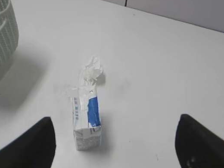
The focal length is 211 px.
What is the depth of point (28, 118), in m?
0.36
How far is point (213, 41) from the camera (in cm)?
49.3
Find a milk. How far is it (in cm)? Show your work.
Location: (86, 120)
Opposite edges: (72, 103), (98, 104)
Apparent span = √((98 − 72)² + (104 − 103)²) = 26 px
Real span ≈ 3.4 cm
Depth = focal length × real span ÷ apparent span = 211 × 3.4 ÷ 26 = 27.6 cm
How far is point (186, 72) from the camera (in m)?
0.44
